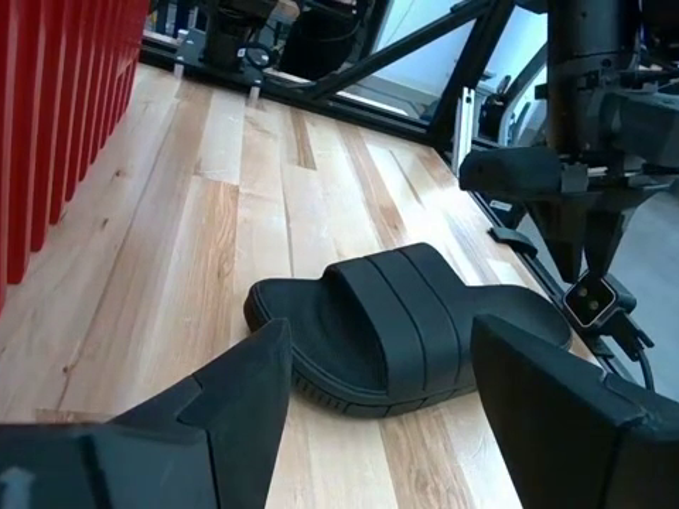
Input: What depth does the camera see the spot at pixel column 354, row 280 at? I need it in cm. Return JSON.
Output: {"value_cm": 28.9}
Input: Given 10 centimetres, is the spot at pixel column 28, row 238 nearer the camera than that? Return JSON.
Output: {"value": false}
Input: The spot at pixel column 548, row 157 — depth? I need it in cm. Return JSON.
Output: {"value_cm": 31.1}
